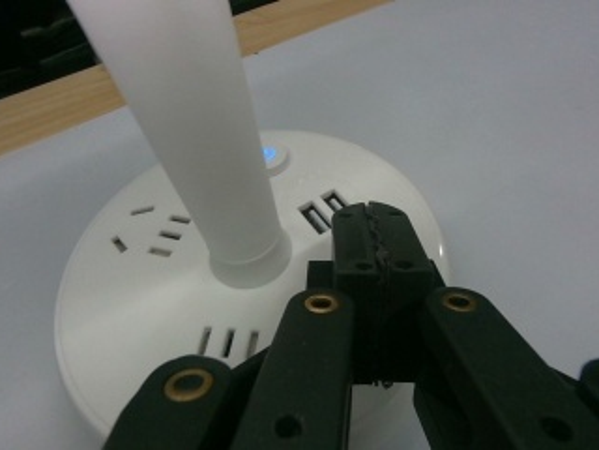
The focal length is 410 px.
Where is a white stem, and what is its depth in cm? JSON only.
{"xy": [203, 141], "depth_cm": 7.6}
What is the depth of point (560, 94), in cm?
20.5
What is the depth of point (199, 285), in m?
0.115
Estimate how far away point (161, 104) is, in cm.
6.8
